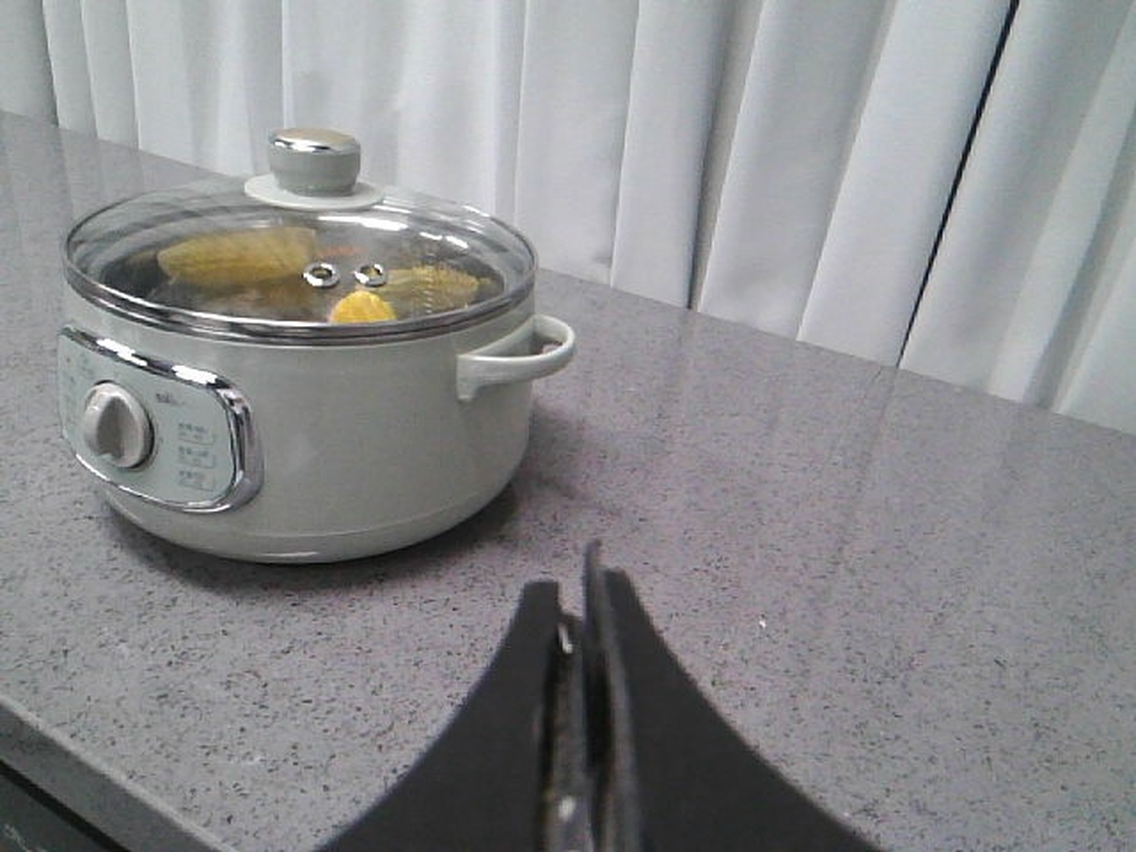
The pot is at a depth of 399 millimetres.
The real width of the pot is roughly 251 millimetres.
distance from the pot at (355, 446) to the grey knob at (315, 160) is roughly 152 millimetres
